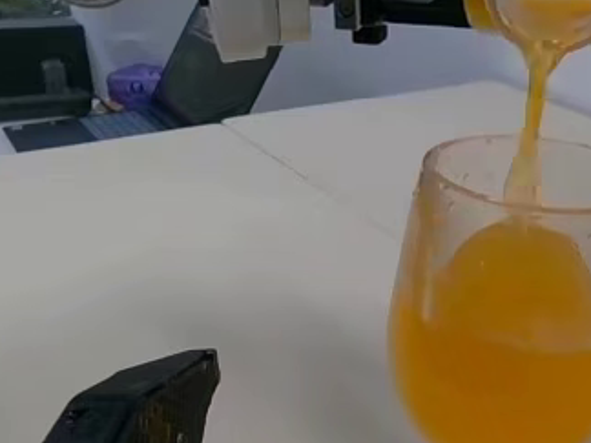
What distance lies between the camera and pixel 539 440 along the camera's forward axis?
0.178m

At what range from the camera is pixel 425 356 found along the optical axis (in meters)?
0.184

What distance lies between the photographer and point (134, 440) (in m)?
0.073

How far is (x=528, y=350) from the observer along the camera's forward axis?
16.9cm

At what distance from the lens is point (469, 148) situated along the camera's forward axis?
0.625ft

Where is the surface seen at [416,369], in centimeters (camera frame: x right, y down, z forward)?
(3.2, 3.9, 18.8)

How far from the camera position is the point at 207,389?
0.099 meters

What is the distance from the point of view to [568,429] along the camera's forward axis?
178 millimetres

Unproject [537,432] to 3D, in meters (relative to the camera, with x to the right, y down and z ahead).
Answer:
(0.063, 0.055, 0.177)

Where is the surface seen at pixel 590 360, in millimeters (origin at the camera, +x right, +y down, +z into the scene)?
(74, 35, 171)

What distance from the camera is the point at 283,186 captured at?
2.136ft

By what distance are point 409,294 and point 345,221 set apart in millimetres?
396

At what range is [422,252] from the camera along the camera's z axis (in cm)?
18.3
